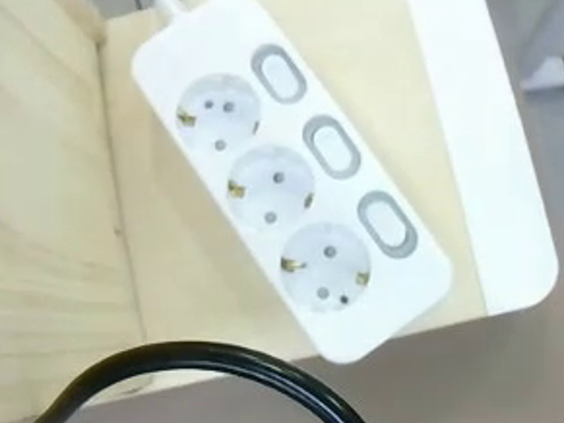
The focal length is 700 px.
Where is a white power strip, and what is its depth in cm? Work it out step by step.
Location: (328, 226)
Endpoints: (211, 193), (335, 104)
Size in the image = √((335 − 211)² + (193 − 104)²) = 153 px
Actual size ≈ 6.8 cm
Depth = focal length × actual size / size in the image = 700 × 6.8 / 153 = 31.1 cm
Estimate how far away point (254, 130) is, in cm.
30.6
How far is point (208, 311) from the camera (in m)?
0.34
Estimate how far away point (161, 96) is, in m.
0.31
